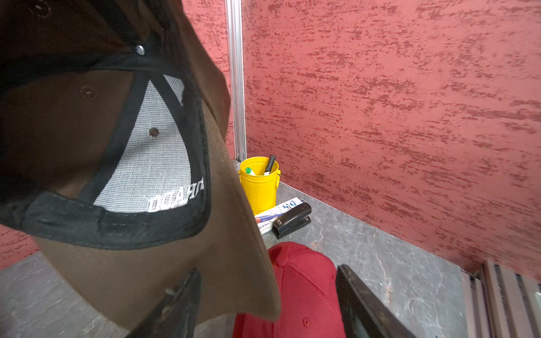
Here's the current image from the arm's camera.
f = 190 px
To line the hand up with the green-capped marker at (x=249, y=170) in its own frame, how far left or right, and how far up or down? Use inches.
left 1.8 inches / down 4.8 inches

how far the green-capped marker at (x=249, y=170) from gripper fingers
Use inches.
14.2 inches

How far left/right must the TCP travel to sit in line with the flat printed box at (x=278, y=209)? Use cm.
right 2.6 centimeters

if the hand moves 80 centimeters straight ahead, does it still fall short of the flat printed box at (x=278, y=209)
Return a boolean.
false

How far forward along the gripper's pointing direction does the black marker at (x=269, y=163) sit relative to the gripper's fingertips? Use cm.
37.9 centimeters

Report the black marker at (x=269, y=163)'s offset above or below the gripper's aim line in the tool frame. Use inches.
down 4.9 inches

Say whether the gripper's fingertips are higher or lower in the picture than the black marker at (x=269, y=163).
lower

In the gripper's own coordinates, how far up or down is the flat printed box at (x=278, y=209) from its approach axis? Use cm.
down 22.5 centimeters

